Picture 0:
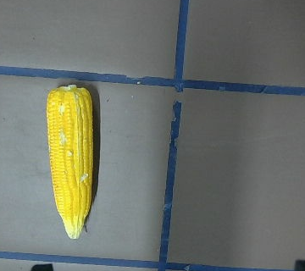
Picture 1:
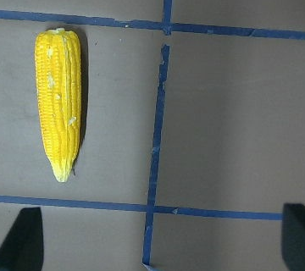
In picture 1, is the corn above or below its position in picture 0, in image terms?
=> above
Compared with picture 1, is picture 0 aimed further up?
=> yes
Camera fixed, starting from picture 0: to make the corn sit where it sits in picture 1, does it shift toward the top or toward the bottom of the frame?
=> toward the top
